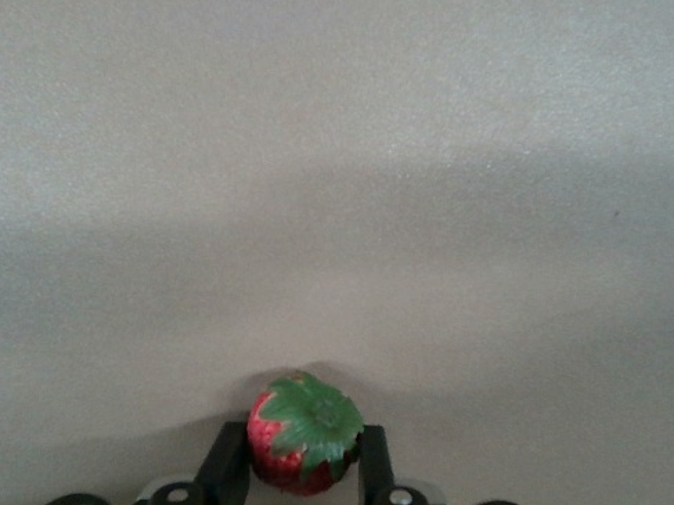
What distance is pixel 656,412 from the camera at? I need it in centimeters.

17.3 cm.

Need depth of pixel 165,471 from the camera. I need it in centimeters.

15.8 cm.

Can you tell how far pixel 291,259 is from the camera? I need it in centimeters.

15.5 cm.

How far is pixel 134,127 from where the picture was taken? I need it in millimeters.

146 mm.

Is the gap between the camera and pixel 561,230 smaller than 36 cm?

Yep.

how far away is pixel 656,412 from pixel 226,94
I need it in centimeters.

16.8 cm.

